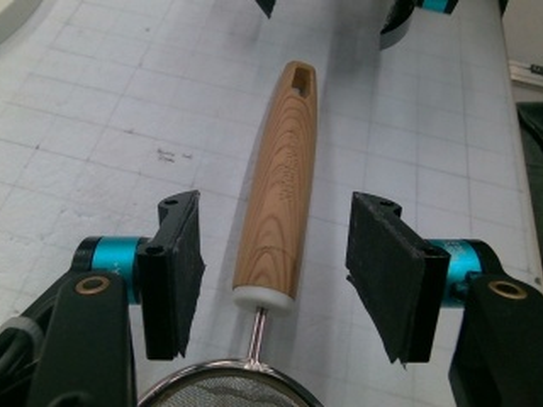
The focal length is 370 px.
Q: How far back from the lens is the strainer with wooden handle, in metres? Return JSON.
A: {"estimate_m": 0.118}
